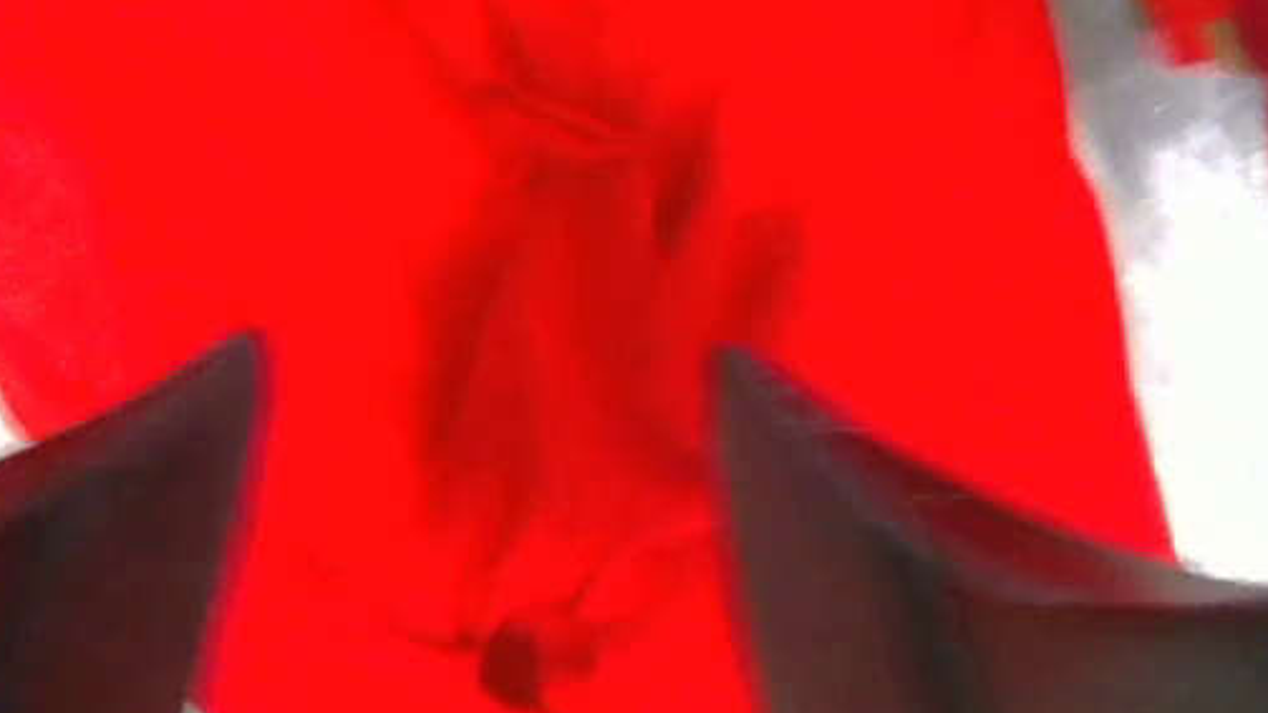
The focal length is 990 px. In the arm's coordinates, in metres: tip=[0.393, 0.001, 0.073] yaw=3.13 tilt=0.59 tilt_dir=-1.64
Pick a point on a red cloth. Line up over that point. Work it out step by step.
Red cloth: at (510, 23)
Spot straight below the gripper: (489, 253)
Gap right in the image ~ 0.004 m
Gap up in the image ~ 0.046 m
Image right, in the arm's axes = (cos(yaw), sin(yaw)) = (cos(3.13), sin(3.13)) = (-1.000, 0.012)
Image up, in the arm's axes = (-sin(yaw), cos(yaw)) = (-0.012, -1.000)
Move = gap right * image right + gap up * image up = 0.004 * (-1.000, 0.012) + 0.046 * (-0.012, -1.000) = (-0.005, -0.046) m
Goal = tip + move = (0.393, 0.001) + (-0.005, -0.046) = (0.388, -0.045) m
Distance to move = sqrt((-0.005)**2 + (-0.046)**2) = 0.046 m
Already lined up (within 0.02 m)? 0.046 >= 0.02, so no
